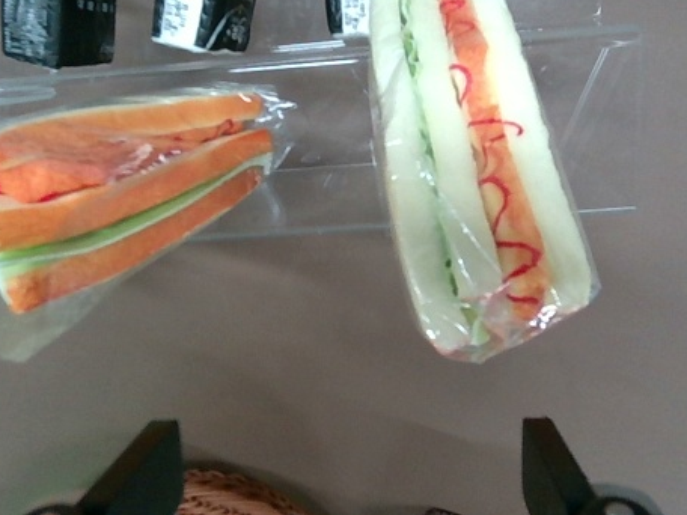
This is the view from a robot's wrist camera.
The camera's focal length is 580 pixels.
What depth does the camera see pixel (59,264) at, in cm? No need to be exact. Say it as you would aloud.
Seventeen centimetres
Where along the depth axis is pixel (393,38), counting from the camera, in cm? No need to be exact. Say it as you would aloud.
Twenty centimetres
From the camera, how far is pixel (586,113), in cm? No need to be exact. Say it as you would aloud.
Thirty-seven centimetres
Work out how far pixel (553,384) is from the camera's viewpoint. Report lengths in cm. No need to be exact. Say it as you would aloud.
Forty-three centimetres
